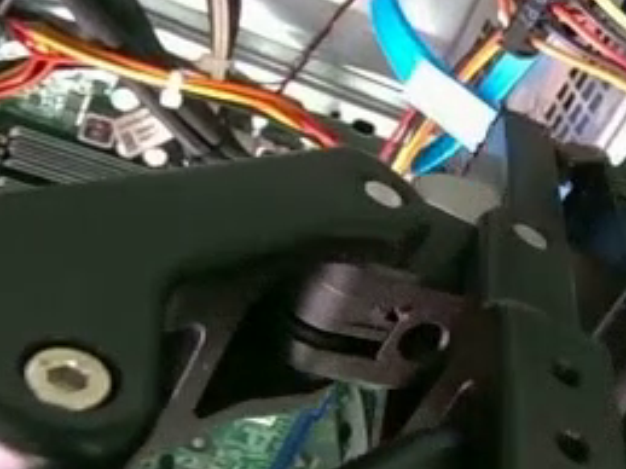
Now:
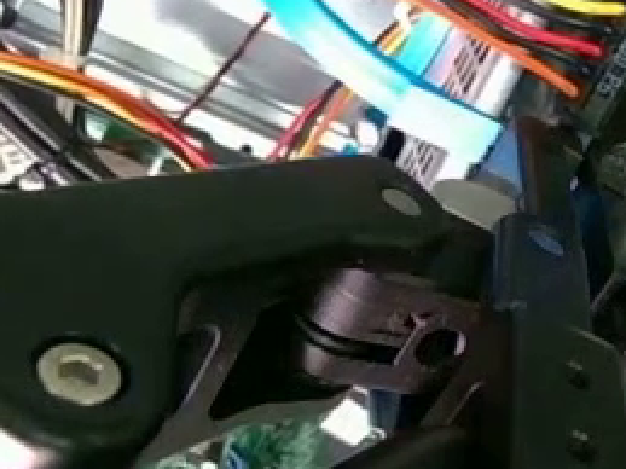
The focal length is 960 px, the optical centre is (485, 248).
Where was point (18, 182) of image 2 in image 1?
[141, 156]
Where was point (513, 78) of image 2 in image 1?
out of view
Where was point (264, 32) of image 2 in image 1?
[351, 10]
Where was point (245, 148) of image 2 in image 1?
[333, 113]
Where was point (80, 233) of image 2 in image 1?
on the gripper
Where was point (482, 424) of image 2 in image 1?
on the gripper
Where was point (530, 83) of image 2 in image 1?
out of view
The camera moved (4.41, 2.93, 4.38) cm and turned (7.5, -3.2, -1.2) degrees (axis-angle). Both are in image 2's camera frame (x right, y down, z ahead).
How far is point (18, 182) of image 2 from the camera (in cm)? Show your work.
Same point in image 1: (141, 156)
Lens distortion: small
Without the rotation = (141, 156) rotated by (-7.5, 3.2, 1.2) degrees = (202, 276)
Disparity in x = 202 - 18 = 184 px
Pixels from centre = 202 - 485 = -283 px
Depth = (focal length * move right - pixels from centre * move ahead) / disparity = (960 * 4.41 - (-283) * 4.38) / 184 = (4233.6 - (-1239.54)) / 184 = 5473.14 / 184 = 29.7 cm
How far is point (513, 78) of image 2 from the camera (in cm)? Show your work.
Same point in image 1: out of view, so can't triangulate
Depth by eye ~ 16.8 cm
